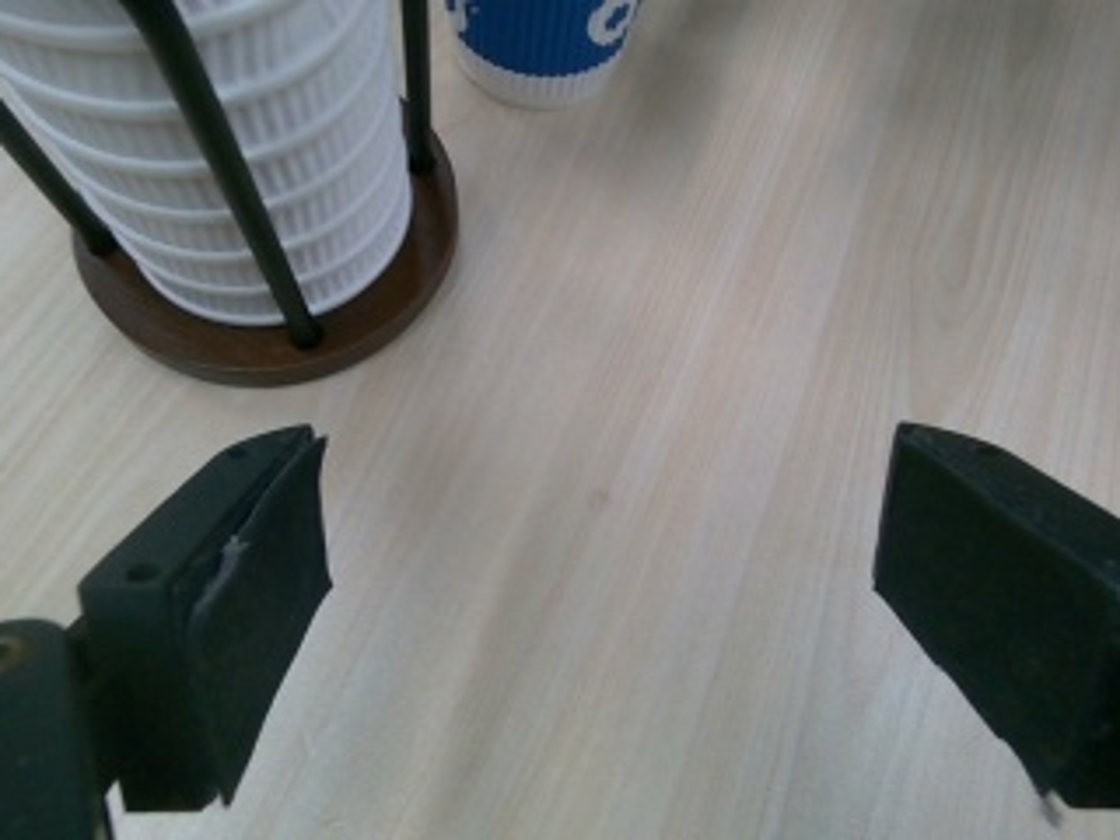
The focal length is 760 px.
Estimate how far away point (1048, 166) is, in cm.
26.4
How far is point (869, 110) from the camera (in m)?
0.267
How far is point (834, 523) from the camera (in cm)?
20.7
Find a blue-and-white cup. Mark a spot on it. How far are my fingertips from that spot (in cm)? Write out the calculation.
Where the fingertips would meet: pixel (594, 470), depth: about 11.4 cm
Blue-and-white cup: pixel (540, 43), depth: about 22.6 cm
Forward = object depth - fingertip depth = 22.6 - 11.4 = 11.2 cm
Right of the fingertips: about -0.6 cm
Down from the fingertips: about -12.0 cm
Total distance = sqrt(forward^2 + right^2 + down^2) = sqrt(11.2^2 + (-0.6)^2 + (-12.0)^2) = 16.4 cm
